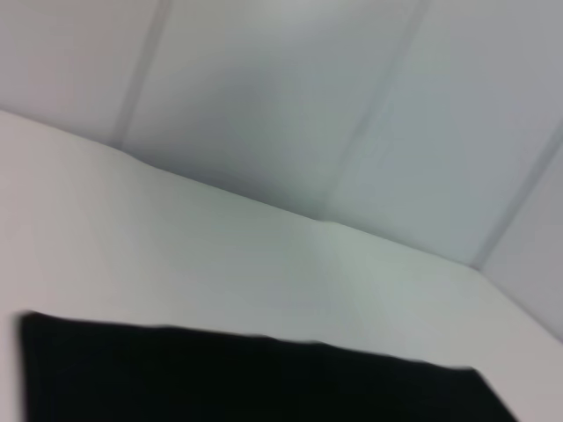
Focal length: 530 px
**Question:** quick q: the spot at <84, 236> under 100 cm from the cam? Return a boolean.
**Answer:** true

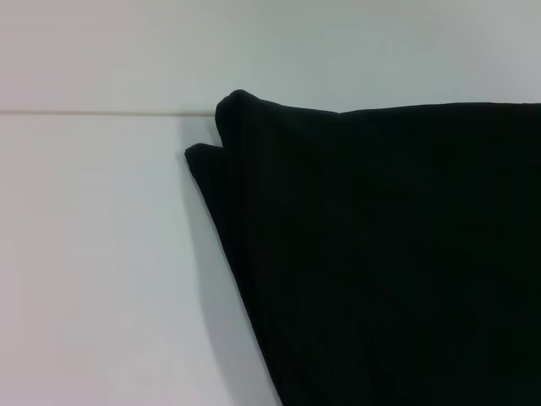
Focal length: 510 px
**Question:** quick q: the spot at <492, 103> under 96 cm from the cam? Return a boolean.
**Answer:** true

